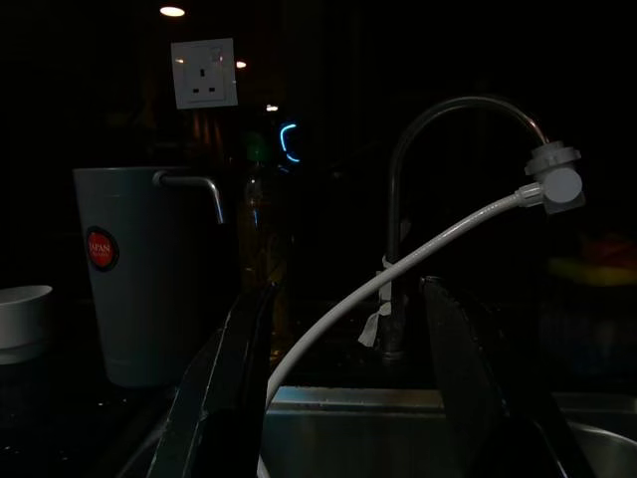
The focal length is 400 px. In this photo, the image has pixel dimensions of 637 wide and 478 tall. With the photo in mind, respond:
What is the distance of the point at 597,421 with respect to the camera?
0.415 metres

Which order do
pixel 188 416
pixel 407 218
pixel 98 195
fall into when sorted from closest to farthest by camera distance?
pixel 188 416 → pixel 98 195 → pixel 407 218

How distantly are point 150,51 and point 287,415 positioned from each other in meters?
0.479

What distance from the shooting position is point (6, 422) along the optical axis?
39.1cm

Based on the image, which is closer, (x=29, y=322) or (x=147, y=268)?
(x=147, y=268)

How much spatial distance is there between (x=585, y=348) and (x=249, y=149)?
443 mm

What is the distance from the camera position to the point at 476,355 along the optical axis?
7.5cm

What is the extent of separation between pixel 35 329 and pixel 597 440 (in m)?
0.654

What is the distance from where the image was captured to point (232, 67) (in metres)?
0.514

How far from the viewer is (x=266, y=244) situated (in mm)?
466

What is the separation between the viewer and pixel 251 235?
1.520 feet

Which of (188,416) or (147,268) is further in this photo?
(147,268)

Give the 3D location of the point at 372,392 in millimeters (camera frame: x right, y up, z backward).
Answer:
(58, -185, -456)

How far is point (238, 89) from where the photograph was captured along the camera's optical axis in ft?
1.700

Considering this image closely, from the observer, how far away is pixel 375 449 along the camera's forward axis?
43.4 cm

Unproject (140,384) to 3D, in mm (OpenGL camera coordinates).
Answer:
(-199, -172, -443)

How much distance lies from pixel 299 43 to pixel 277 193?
191 mm

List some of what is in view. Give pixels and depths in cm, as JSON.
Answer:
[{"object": "curved tap", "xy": [395, 199], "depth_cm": 46.0}, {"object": "wall socket", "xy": [204, 72], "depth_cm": 51.8}]
